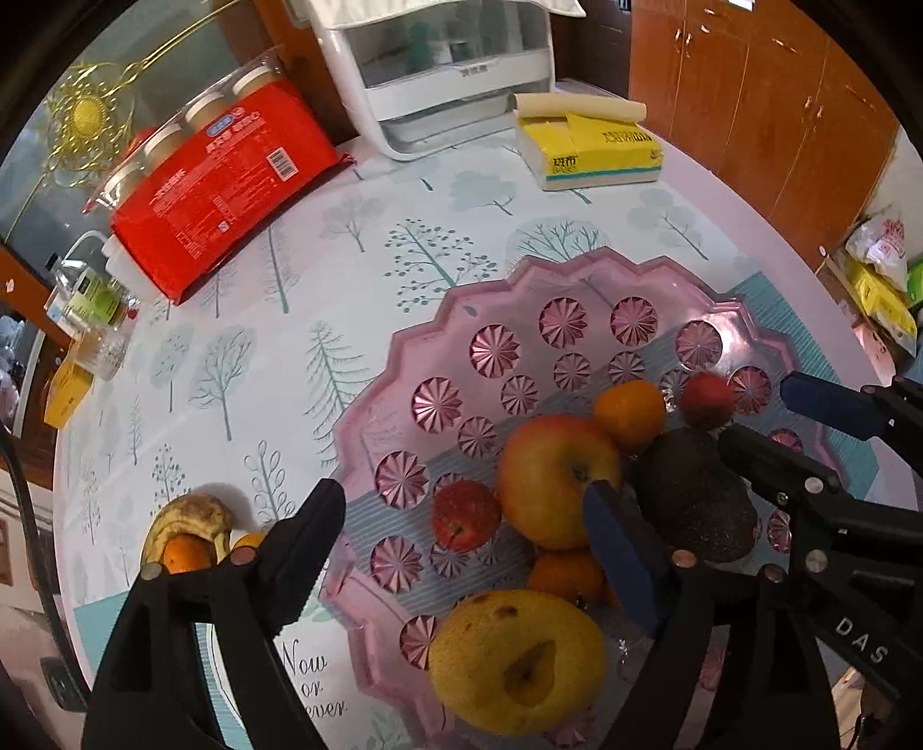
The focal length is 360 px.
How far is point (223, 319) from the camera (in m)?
0.31
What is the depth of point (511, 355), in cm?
19.4
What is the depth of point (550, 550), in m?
0.16
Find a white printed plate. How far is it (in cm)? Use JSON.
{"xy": [312, 675], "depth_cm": 16.8}
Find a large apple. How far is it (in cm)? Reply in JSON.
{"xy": [557, 479], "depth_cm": 14.2}
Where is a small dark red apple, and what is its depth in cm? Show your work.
Pixel: (466, 515)
Edges: (431, 523), (499, 508)
Size in pixels = sqrt((499 - 431)^2 + (523 - 508)^2) = 70 px
Actual size ≈ 3.2 cm
Distance from the camera = focal length * actual size / size in pixels = 360 * 3.2 / 70 = 16.5 cm
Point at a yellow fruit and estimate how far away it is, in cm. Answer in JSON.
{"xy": [520, 658], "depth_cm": 9.9}
